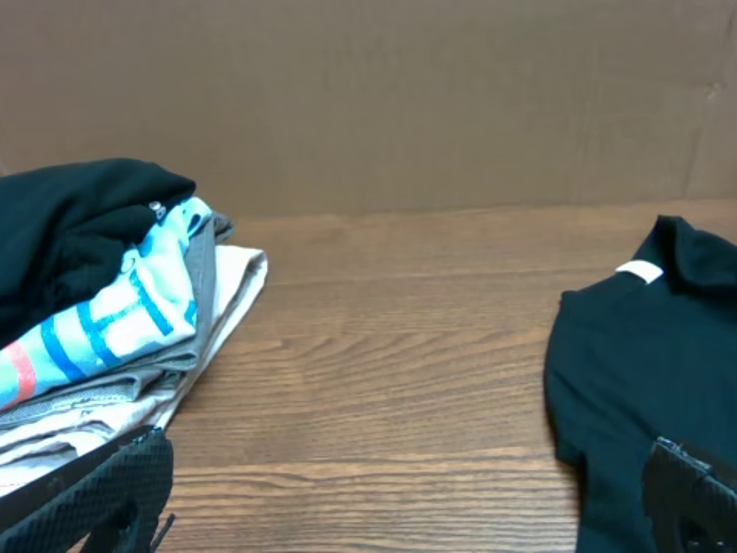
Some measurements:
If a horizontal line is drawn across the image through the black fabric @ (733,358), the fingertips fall below it.
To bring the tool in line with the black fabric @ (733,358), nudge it right.
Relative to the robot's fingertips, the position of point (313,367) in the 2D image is higher.
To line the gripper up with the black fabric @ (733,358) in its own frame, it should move 23.2 centimetres right and 13.8 centimetres down.
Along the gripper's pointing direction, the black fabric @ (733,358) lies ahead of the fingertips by 22.6 centimetres.
